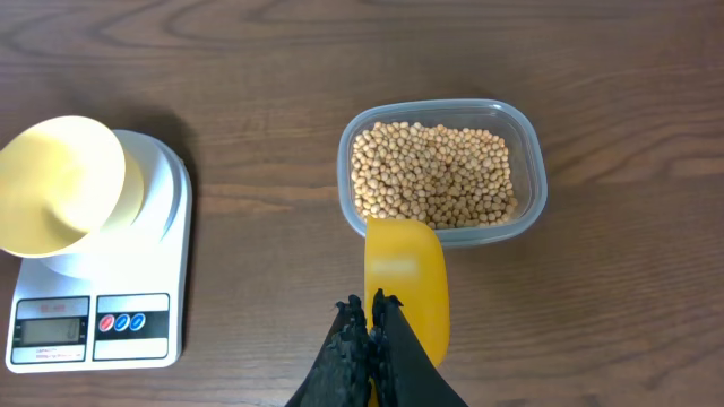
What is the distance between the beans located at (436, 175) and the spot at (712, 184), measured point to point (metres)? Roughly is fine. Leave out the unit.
0.28
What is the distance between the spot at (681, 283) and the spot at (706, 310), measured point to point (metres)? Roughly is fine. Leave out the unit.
0.03
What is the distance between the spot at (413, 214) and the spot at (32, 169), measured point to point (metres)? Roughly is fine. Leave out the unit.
0.33
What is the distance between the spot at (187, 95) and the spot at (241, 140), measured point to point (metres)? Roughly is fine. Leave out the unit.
0.09
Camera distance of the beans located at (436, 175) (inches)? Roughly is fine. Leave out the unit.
12
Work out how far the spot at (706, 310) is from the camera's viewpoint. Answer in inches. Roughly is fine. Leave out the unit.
12
